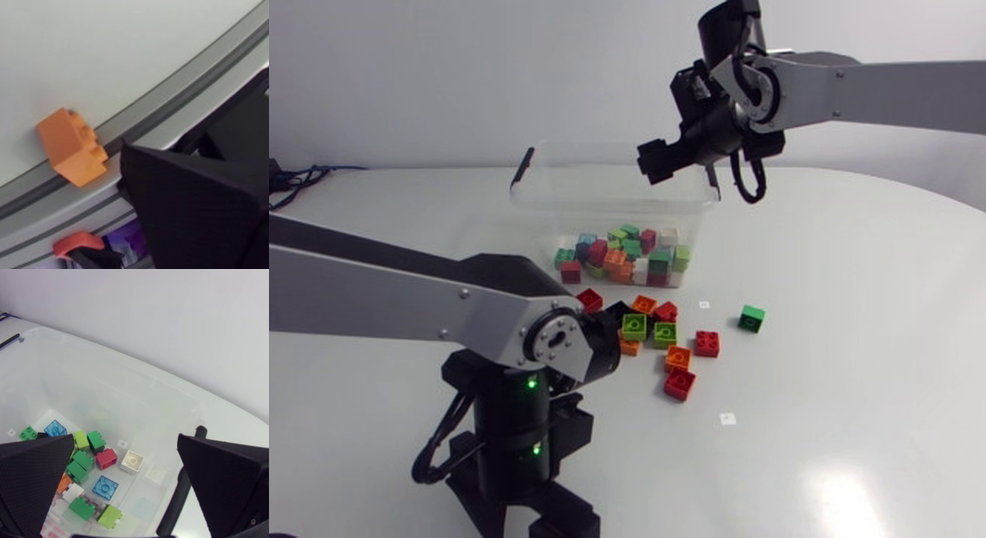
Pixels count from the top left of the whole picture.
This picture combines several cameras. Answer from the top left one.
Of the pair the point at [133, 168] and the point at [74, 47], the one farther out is the point at [74, 47].
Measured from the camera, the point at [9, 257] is 19 centimetres away.
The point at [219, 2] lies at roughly 16 centimetres from the camera.
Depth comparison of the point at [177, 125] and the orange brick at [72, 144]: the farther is the point at [177, 125].
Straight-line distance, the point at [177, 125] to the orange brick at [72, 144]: 6 centimetres.
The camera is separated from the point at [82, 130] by 16 centimetres.
